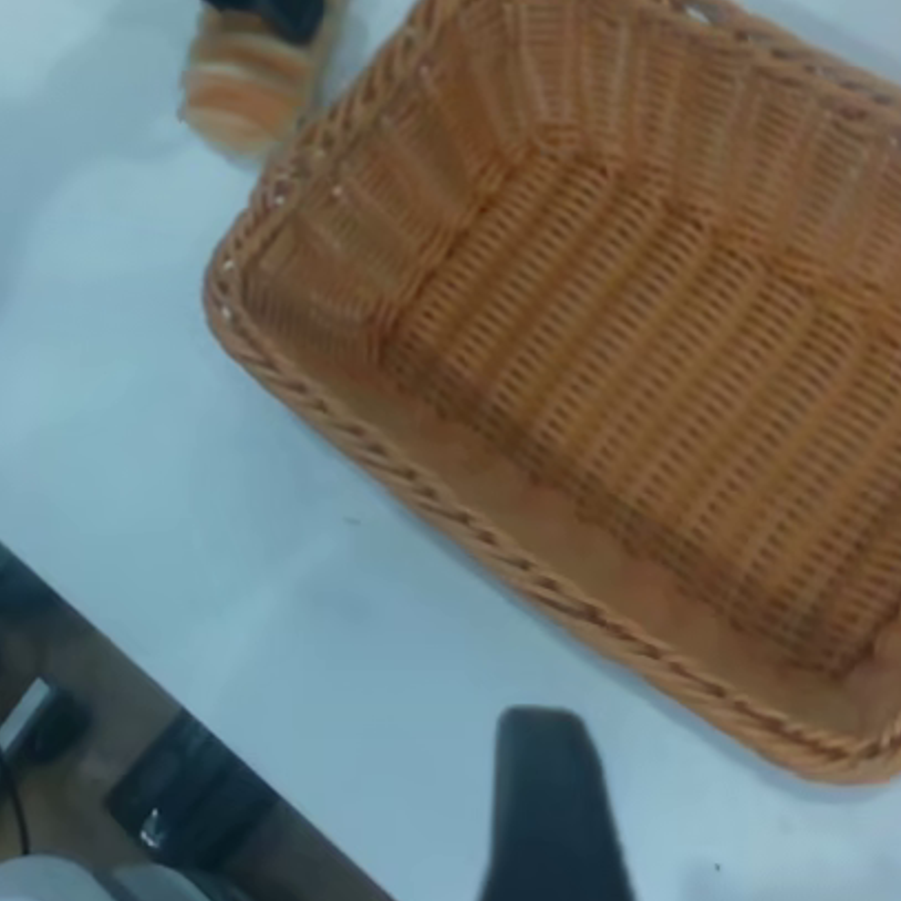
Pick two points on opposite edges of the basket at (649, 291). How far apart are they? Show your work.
Physical span ≈ 21.3 cm
Edge pixels: (523, 594), (857, 72)
Span in the image = √((857 - 523)² + (594 - 72)²) = 620 px
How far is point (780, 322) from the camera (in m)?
0.524
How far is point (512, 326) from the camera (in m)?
0.554
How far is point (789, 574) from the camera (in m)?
0.496
